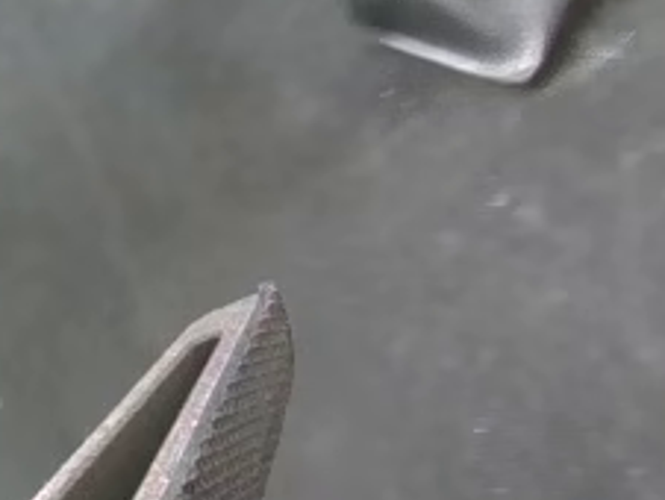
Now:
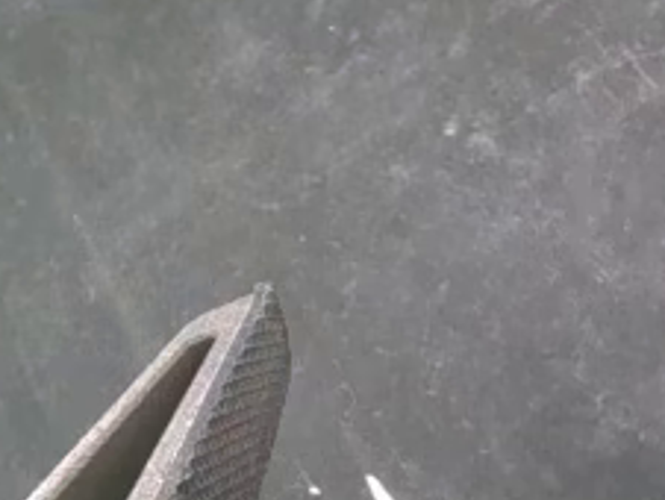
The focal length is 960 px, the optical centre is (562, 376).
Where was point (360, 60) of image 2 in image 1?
[414, 126]
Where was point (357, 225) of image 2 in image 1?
[405, 288]
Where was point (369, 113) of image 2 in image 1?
[421, 179]
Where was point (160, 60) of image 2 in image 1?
[219, 113]
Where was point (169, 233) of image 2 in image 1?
[220, 284]
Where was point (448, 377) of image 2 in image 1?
[487, 444]
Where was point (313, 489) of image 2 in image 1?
out of view
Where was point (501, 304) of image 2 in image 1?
[542, 375]
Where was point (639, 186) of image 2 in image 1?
out of view
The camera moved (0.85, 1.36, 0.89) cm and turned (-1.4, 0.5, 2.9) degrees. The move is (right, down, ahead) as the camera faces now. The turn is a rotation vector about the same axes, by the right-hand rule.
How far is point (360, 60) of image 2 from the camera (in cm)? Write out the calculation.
Match in image 1: (414, 126)
Lens distortion: small
Corrected for the turn = (414, 126) rotated by (1.4, -0.5, -2.9) degrees = (391, 109)
Shift in y = 109 - 60 = 49 px
Pixels from centre = 109 - 376 = -267 px
Depth = (focal length × move down - pixels from centre × move ahead) / shift = (960 × 1.36 - (-267) × 0.89) / 49 = (1305.6 - (-237.63)) / 49 = 1543.23 / 49 = 31.5 cm
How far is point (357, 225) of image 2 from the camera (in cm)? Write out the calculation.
Match in image 1: (405, 288)
Lens distortion: small
Corrected for the turn = (405, 288) rotated by (1.4, -0.5, -2.9) degrees = (391, 272)
Shift in y = 272 - 225 = 47 px
Pixels from centre = 272 - 376 = -104 px
Depth = (focal length × move down - pixels from centre × move ahead) / shift = (960 × 1.36 - (-104) × 0.89) / 47 = (1305.6 - (-92.56)) / 47 = 1398.16 / 47 = 29.7 cm
